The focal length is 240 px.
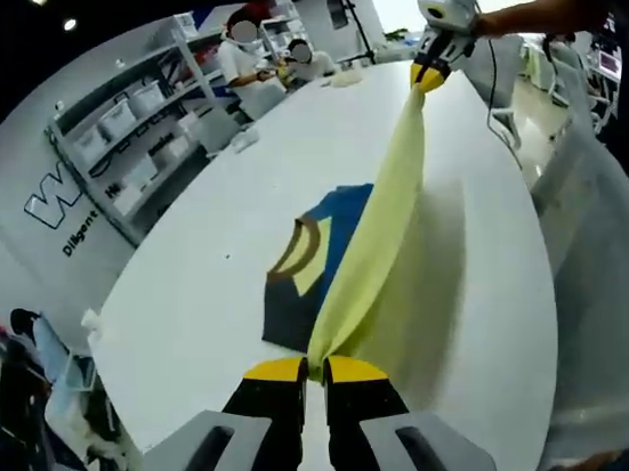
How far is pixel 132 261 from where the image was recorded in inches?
28.99

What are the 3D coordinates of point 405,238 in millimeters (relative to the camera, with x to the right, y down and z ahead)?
(141, 4, 356)

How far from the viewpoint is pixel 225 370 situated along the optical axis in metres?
0.313

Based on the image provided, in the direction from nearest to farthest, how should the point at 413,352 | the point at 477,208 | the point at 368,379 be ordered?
the point at 368,379 → the point at 413,352 → the point at 477,208

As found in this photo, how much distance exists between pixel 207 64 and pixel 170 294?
9.750 feet

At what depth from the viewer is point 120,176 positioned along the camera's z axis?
185.1 centimetres

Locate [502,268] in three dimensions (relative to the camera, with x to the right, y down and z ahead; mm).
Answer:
(258, 42, 257)

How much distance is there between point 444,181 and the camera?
408mm

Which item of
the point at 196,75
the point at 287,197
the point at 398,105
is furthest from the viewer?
the point at 196,75

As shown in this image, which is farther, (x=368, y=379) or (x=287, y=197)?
(x=287, y=197)

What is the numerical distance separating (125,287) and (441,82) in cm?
98.9

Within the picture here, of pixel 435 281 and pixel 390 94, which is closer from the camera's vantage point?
pixel 435 281

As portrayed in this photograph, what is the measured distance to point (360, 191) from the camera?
46.3cm

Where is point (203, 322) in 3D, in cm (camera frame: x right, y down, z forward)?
(-20.7, 15.9, 39.7)

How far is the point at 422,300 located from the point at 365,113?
72.8 centimetres

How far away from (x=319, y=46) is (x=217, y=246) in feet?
16.103

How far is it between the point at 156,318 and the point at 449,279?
591mm

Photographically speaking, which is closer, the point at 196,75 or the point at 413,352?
the point at 413,352

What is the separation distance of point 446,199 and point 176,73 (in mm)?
3366

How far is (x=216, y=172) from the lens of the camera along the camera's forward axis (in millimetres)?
936

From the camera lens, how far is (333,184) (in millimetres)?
531

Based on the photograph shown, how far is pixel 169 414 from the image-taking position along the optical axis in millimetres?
278

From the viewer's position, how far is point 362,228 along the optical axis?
17.0 centimetres
